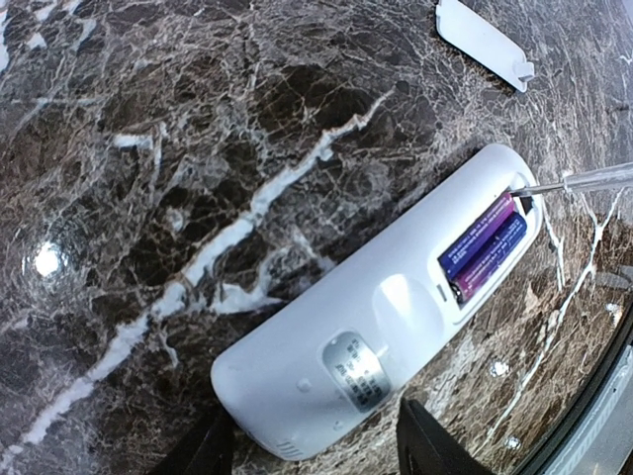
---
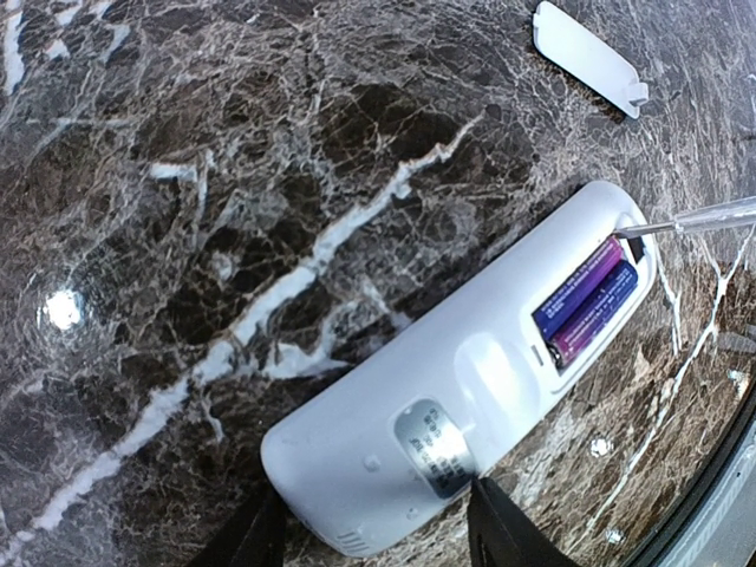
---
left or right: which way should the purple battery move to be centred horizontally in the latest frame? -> Left
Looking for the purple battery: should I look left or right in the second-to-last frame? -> Right
